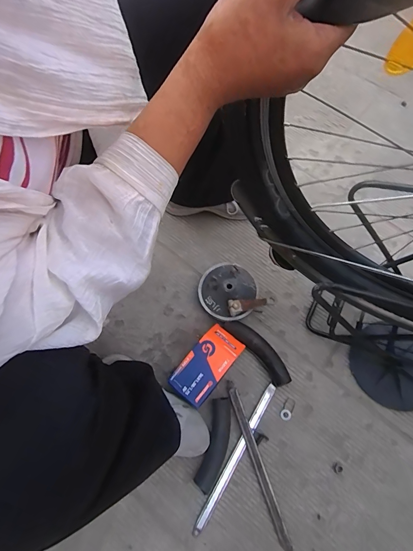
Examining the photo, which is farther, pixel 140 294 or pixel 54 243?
pixel 140 294

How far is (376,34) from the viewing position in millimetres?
969

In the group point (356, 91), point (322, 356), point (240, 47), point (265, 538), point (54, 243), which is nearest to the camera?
point (240, 47)

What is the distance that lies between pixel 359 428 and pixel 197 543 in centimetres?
35.7

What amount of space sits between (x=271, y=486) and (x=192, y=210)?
60.0cm

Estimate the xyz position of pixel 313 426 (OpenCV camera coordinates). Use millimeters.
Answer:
(206, 291, 620)

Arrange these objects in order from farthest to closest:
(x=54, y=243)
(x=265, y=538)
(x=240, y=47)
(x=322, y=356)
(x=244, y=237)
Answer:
(x=244, y=237) > (x=322, y=356) > (x=265, y=538) > (x=54, y=243) > (x=240, y=47)

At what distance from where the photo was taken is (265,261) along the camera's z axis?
0.749 m

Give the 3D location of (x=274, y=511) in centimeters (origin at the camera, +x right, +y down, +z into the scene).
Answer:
(11.9, 41.4, 56.4)

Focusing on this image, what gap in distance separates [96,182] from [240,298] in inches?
18.50

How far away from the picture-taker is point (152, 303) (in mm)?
716

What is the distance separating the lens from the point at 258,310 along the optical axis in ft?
2.327

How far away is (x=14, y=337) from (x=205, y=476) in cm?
51.2

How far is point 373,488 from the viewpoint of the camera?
583mm

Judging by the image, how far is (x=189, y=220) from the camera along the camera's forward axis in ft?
2.581

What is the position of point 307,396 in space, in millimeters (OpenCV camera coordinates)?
(201, 239, 639)

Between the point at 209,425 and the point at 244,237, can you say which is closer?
the point at 209,425

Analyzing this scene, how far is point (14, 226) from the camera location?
21.5cm

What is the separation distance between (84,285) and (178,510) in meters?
0.537

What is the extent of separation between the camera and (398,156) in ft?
2.667

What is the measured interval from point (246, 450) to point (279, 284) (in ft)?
1.127

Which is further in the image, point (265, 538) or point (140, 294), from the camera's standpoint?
point (140, 294)

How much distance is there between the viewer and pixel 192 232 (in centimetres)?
77.6
